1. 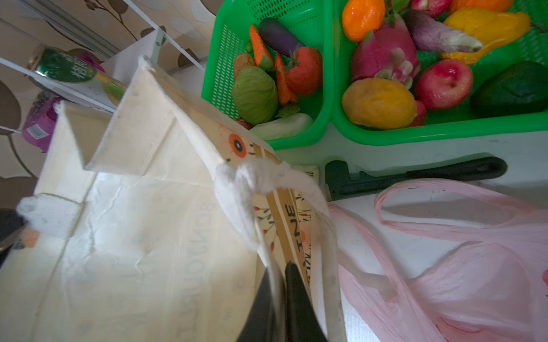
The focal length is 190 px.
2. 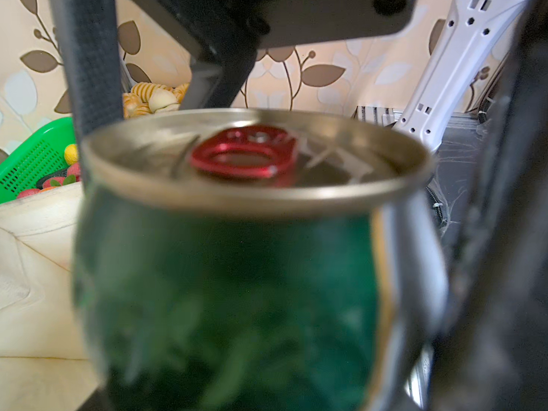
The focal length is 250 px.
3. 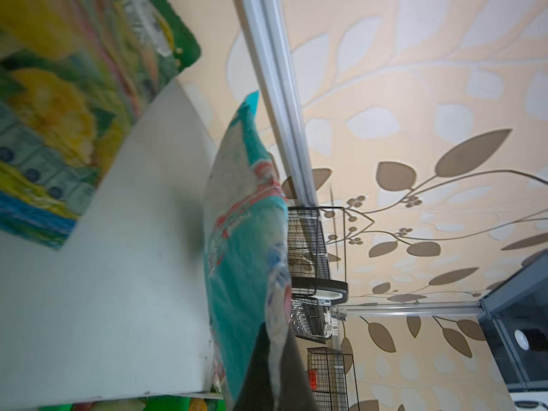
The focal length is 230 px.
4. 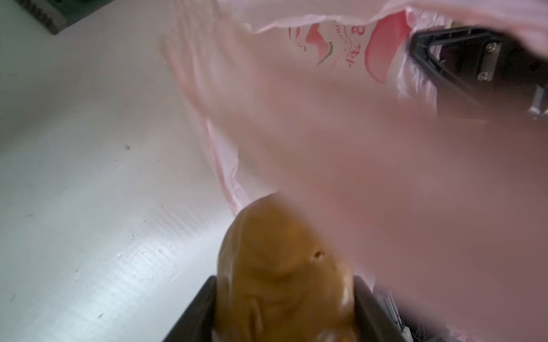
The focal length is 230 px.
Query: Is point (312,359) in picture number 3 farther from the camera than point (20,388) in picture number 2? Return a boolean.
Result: True
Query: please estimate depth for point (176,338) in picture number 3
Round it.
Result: 16 cm
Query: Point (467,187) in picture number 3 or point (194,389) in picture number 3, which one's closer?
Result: Point (194,389) in picture number 3
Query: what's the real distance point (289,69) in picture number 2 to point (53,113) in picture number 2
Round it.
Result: 61 cm
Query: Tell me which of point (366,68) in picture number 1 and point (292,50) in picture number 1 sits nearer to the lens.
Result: Point (366,68) in picture number 1
